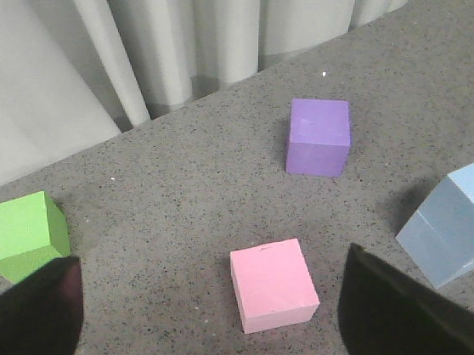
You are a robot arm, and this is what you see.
**Question:** Determine whether the purple cube is narrower than 100 mm.
**Answer:** Yes.

**Question:** From the camera, how far is the purple cube, in mm? A rough figure will do.
**Answer:** Around 422 mm.

